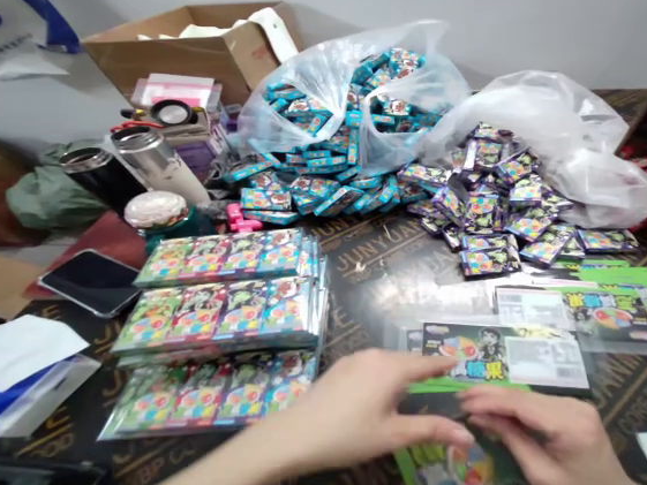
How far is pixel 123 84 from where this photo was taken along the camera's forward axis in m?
0.72

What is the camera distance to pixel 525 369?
1.430ft

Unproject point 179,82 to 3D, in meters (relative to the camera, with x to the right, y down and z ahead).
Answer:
(-0.269, -0.398, 0.677)

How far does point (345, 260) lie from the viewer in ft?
1.96

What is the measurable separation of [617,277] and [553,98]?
1.246ft

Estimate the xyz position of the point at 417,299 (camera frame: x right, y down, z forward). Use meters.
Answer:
(0.134, 0.103, 0.523)

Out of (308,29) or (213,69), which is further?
(308,29)

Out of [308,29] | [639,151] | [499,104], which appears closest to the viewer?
[499,104]

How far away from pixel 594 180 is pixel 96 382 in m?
0.75

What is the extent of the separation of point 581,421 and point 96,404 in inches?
20.10

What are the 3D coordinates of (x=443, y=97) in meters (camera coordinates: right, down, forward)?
(0.207, -0.334, 0.557)

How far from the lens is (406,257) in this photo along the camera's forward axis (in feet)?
1.89

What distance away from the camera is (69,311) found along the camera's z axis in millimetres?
652

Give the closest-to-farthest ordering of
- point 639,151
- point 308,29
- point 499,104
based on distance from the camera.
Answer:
1. point 499,104
2. point 639,151
3. point 308,29

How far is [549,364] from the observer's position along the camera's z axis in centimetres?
43.0

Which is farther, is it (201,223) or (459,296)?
(201,223)

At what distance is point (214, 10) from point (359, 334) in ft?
3.39

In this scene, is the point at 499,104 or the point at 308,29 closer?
the point at 499,104

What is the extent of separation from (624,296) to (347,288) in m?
0.38

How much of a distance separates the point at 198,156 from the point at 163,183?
0.354ft

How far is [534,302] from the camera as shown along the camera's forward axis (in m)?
0.47

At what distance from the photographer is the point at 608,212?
50.8 centimetres

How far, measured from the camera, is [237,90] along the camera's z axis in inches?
26.90
